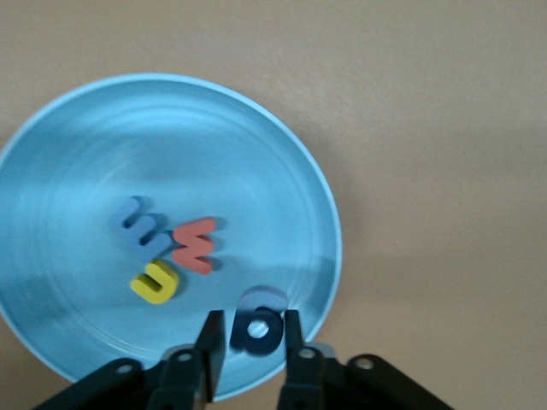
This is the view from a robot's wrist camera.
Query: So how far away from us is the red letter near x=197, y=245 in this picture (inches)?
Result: It's 7.7 in away.
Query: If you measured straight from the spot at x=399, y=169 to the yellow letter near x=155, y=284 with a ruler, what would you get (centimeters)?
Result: Somewhere around 16.9 cm.
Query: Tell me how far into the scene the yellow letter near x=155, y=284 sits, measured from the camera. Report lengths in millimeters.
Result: 207 mm from the camera.
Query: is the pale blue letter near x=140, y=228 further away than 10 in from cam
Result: nope
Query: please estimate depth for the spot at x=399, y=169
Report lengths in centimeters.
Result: Depth: 20.7 cm.
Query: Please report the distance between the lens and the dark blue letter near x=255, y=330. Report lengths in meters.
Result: The dark blue letter near x=255, y=330 sits about 0.147 m away.
